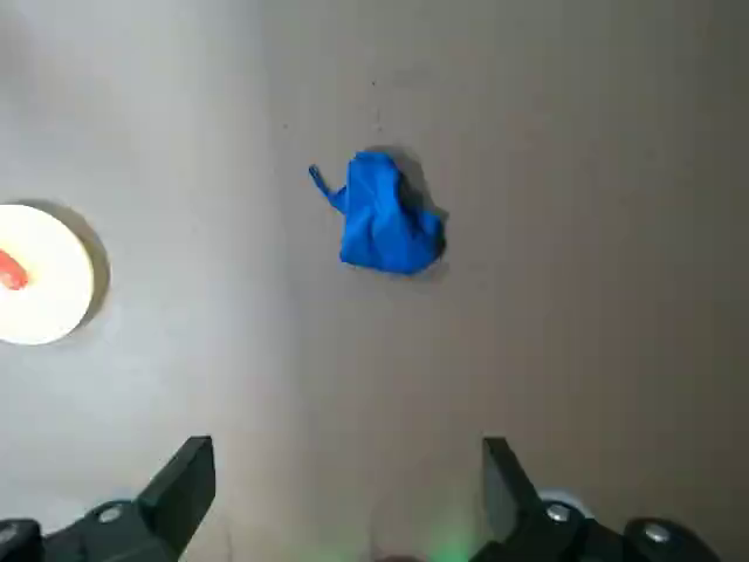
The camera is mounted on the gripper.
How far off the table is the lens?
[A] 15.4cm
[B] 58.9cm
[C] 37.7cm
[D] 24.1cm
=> B
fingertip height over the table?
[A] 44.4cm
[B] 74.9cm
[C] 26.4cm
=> A
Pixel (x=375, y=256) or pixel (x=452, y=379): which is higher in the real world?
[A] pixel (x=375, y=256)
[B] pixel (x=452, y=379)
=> A
